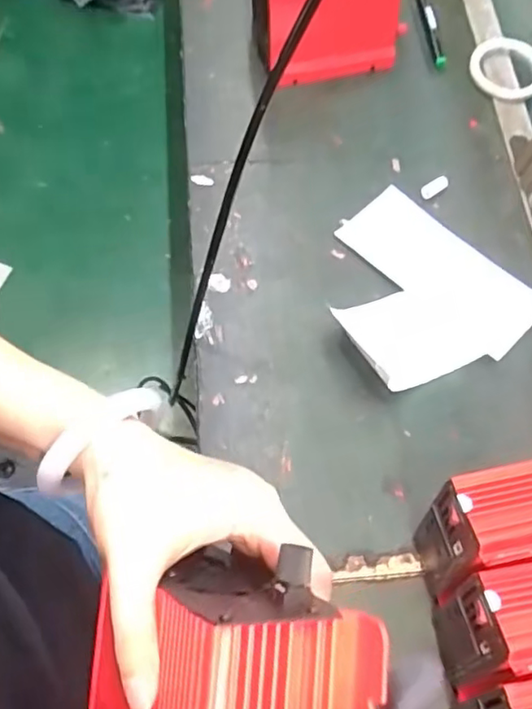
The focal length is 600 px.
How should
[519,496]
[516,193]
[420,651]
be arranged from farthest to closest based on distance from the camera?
[516,193], [420,651], [519,496]

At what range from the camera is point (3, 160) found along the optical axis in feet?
4.891

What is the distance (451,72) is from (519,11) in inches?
9.95

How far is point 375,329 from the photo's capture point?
620 mm

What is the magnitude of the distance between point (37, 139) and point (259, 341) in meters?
1.180

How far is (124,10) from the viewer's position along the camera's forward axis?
60.25 inches

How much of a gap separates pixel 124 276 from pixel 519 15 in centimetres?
99.8

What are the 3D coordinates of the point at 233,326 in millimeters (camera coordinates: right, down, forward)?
(-34, -30, 634)

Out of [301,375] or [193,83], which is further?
[193,83]

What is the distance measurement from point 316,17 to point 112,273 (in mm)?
939

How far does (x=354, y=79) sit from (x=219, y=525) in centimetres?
65.8

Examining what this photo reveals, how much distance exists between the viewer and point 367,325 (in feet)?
2.033

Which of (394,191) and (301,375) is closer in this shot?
(301,375)

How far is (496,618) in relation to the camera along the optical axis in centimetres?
40.6

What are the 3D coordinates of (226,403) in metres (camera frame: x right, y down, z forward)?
(-0.039, 0.049, 0.607)

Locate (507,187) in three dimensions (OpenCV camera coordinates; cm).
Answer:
(27.7, -19.2, 68.7)

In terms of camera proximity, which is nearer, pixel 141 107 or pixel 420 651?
pixel 420 651

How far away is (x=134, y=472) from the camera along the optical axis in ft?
0.927

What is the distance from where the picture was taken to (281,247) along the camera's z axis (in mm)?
674

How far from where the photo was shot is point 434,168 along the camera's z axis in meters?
0.693

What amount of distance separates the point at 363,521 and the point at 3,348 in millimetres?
366

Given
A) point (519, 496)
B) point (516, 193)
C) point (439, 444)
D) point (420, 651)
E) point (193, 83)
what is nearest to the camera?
point (519, 496)

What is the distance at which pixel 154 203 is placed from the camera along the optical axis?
4.880 feet
